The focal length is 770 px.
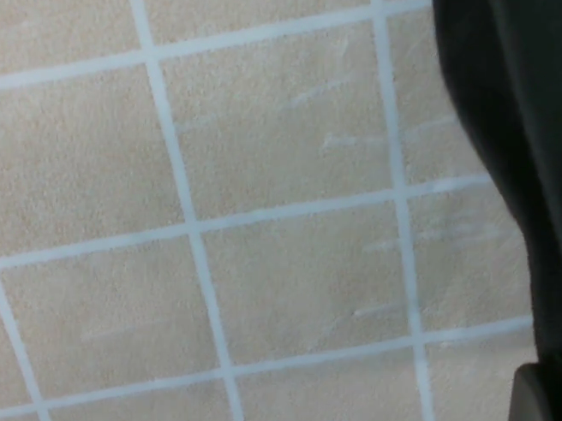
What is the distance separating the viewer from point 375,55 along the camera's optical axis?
164 millimetres

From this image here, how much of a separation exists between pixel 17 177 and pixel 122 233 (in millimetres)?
26

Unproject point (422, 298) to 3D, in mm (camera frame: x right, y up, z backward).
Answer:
(34, -21, -187)

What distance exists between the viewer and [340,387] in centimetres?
19.6

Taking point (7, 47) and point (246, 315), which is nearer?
point (7, 47)

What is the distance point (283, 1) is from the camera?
160 millimetres

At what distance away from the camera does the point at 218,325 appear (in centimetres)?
18.9

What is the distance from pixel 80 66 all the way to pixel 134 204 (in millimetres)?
33

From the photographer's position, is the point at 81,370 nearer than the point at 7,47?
No

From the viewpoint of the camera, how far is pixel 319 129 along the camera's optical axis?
0.17m

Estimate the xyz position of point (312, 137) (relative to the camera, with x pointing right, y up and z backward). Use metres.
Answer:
(0.007, 0.016, -0.171)

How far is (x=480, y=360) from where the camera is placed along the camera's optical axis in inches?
7.63

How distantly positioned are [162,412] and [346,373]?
48mm

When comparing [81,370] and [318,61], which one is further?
[81,370]

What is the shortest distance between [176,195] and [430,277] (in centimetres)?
6.3

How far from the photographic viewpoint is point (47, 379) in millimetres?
194

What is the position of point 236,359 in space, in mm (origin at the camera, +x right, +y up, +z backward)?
(-11, -38, -193)

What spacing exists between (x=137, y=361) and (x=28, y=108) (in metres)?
0.07

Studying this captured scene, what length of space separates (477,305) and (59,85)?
10.9cm

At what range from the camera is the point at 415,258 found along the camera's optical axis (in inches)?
7.21

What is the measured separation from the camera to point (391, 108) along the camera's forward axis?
169 mm
